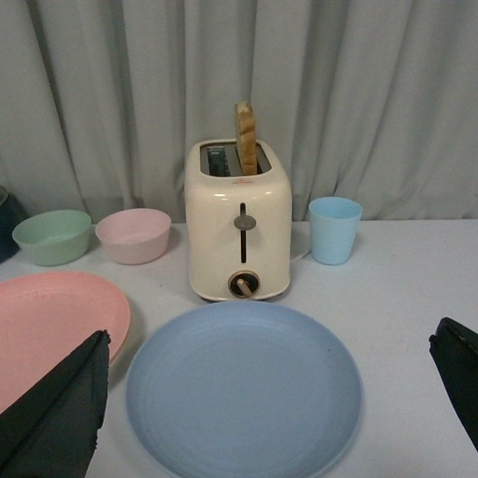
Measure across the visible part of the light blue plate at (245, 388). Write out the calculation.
Actual size ≈ 22.2 cm
Opposite edges: (126, 389), (360, 389)
Size in pixels = 360 − 126 = 234 px
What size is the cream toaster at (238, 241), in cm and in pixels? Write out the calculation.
Actual size ≈ 18.8 cm
Opposite edges: (238, 157), (238, 298)
Size in pixels = 298 − 157 = 141 px
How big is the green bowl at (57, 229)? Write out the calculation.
Actual size ≈ 10.2 cm
Opposite edges: (20, 246), (89, 229)
Size in pixels = √((89 − 20)² + (246 − 229)²) = 71 px
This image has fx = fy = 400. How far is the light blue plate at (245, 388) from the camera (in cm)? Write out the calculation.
Distance from the camera = focal length × actual size / size in pixels = 400 × 22.2 / 234 = 37.9 cm
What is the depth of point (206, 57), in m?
0.555
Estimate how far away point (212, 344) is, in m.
0.451
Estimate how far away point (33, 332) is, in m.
0.479
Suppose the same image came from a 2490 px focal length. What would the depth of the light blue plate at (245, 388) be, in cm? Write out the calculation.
Distance from the camera = focal length × actual size / size in pixels = 2490 × 22.2 / 234 = 236.2 cm
